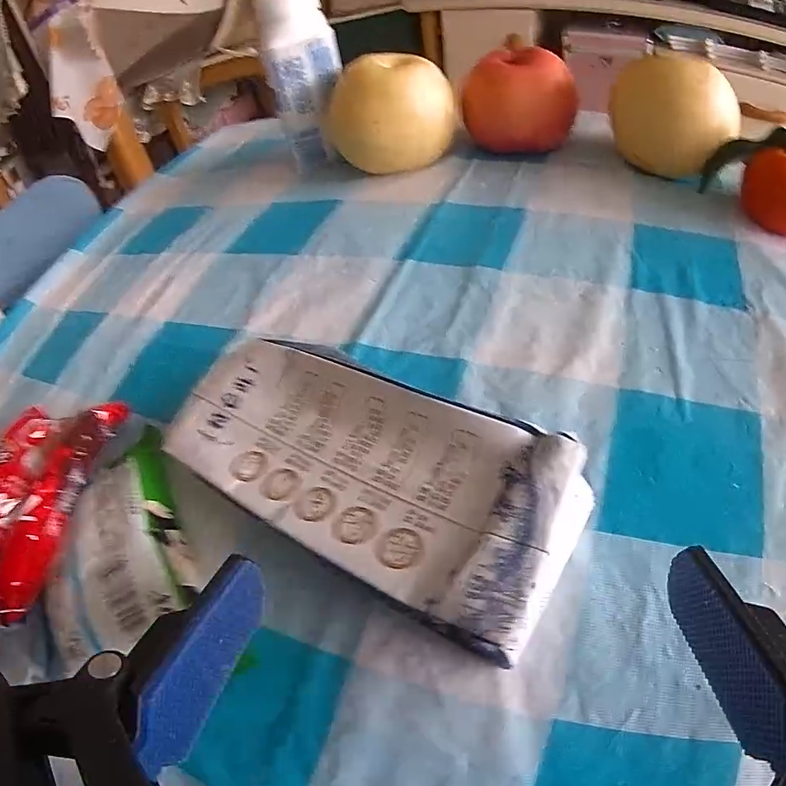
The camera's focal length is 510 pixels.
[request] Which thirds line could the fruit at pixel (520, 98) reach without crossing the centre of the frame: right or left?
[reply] right
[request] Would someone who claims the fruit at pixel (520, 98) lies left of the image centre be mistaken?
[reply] yes
